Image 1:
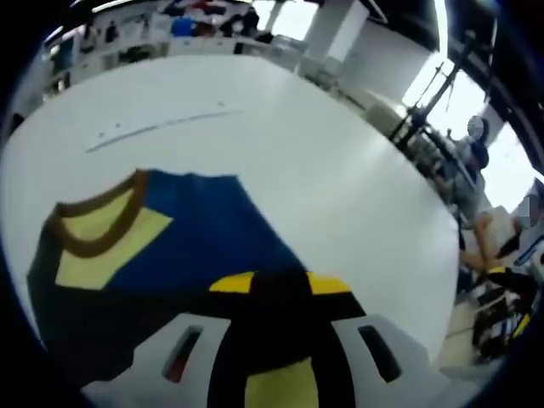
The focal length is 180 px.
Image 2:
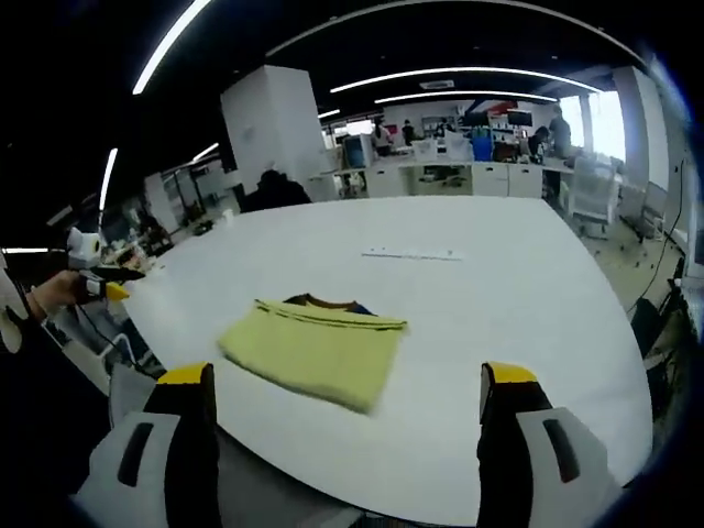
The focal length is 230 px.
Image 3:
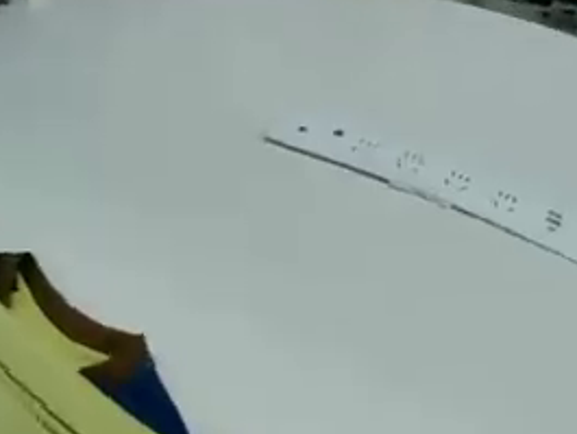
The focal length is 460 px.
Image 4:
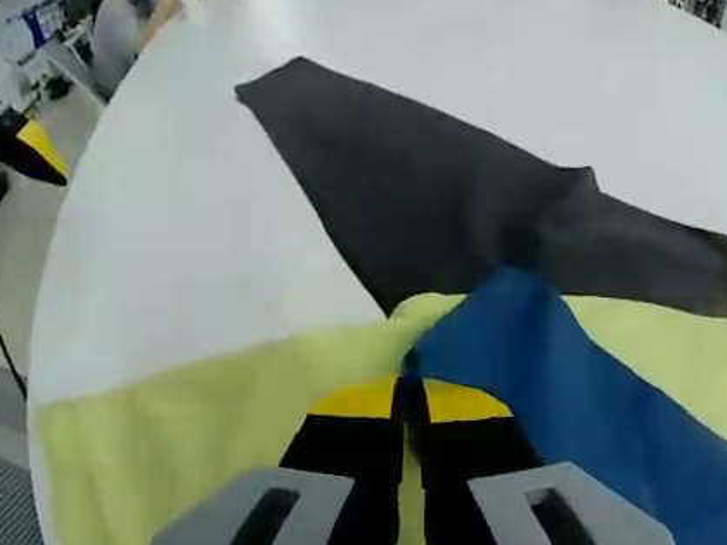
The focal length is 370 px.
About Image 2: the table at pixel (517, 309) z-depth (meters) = 0.360
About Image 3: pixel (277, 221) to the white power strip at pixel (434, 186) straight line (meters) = 0.127
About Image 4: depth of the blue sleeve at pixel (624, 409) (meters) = 0.115
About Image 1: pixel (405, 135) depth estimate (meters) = 0.621
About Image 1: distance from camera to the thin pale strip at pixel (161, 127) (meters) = 0.219
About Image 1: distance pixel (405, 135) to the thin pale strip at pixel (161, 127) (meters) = 0.858
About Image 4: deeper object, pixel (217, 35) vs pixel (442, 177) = pixel (217, 35)
